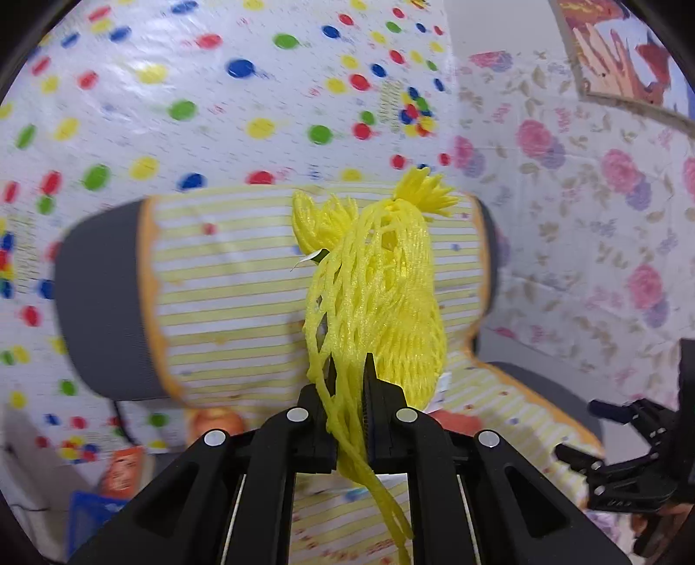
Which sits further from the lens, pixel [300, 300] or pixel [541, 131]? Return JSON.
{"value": "pixel [541, 131]"}
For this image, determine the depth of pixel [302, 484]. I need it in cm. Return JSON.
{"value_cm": 26.4}
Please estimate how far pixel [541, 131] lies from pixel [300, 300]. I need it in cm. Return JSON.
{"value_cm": 71.0}
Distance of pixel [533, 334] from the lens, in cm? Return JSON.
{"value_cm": 62.1}
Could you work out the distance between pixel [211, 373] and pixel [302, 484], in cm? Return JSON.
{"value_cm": 18.5}
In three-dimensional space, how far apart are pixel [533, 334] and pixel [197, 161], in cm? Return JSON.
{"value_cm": 87.8}
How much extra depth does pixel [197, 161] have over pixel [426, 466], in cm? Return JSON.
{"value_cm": 29.7}
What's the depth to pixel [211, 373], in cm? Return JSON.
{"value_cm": 31.1}
